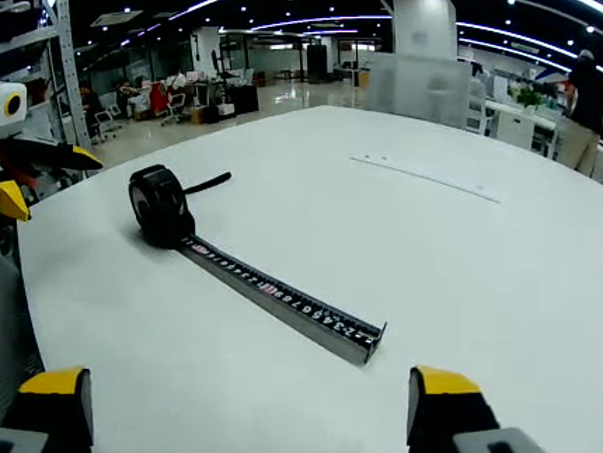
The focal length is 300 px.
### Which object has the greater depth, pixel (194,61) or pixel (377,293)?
pixel (194,61)

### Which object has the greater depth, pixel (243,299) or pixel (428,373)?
pixel (243,299)

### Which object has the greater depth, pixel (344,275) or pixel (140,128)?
pixel (140,128)

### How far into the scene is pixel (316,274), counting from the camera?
28.1 centimetres

